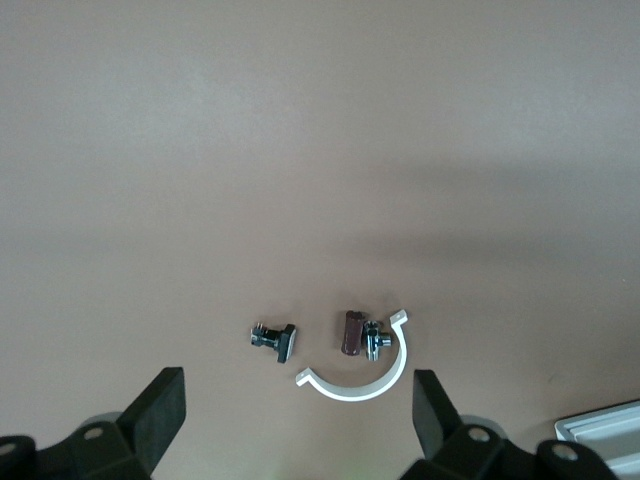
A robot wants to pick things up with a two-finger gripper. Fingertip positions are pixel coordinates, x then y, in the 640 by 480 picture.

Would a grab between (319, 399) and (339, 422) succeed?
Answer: No

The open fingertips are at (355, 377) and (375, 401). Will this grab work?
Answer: Yes

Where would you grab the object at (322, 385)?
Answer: [[366, 372], [389, 394]]

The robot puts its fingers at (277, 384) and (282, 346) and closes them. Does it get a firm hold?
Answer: No

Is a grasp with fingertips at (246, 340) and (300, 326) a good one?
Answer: Yes

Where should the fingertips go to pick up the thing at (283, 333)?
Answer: [[247, 335], [298, 342]]

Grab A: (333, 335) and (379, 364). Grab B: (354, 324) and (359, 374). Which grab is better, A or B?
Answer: A

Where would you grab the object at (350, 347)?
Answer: [[338, 353], [373, 313]]

